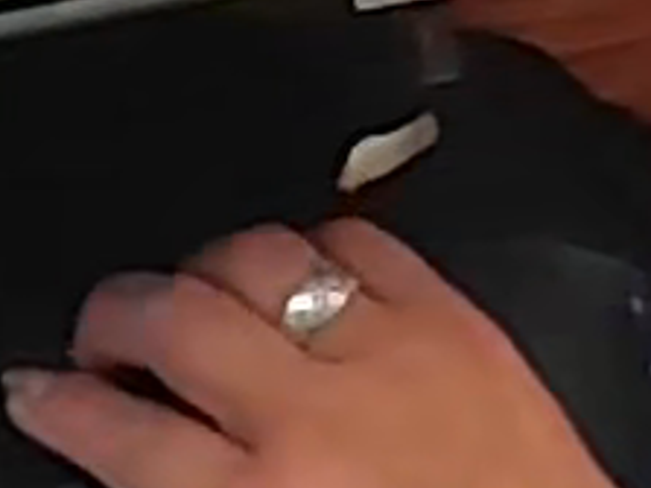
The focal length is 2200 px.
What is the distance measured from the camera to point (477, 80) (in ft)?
1.776

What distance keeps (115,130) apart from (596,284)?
0.126m

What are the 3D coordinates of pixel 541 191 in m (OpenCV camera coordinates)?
(0.053, -0.013, 0.548)

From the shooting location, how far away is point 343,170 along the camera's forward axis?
0.526 meters

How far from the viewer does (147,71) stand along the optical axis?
51.6 cm

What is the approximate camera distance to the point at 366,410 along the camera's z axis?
1.467 ft

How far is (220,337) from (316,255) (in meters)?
0.027

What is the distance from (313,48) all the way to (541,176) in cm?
7.4

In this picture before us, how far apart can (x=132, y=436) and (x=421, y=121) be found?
12.1 cm

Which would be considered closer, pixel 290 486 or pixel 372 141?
pixel 290 486

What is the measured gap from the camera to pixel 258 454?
1.454 feet

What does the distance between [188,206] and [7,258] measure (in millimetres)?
47

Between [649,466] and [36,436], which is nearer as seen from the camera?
[36,436]

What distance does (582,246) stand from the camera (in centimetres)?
55.1

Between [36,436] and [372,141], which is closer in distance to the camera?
[36,436]

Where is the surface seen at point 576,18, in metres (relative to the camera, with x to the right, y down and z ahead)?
(0.067, -0.060, 0.594)

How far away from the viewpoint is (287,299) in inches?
17.86

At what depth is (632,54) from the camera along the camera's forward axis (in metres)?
0.595

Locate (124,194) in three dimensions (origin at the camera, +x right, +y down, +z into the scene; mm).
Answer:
(-48, -12, 521)

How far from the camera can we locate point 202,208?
1.701 feet

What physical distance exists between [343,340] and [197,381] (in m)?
0.031
